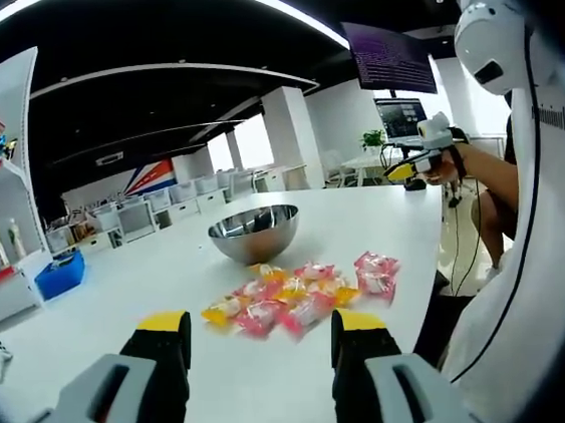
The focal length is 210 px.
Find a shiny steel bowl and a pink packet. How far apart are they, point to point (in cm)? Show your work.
Shiny steel bowl: pixel (253, 236), depth ≈ 36.1 cm
Pink packet: pixel (375, 269), depth ≈ 27.8 cm
Difference across the image ≈ 19.2 cm
Depth difference = 36.1 - 27.8 = 8.3 cm
Straight-line distance = sqrt(difference across the image^2 + depth difference^2) = sqrt(19.2^2 + 8.3^2) = 20.9 cm
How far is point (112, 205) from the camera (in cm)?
192.4
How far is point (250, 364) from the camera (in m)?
0.191
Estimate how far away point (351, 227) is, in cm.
49.8
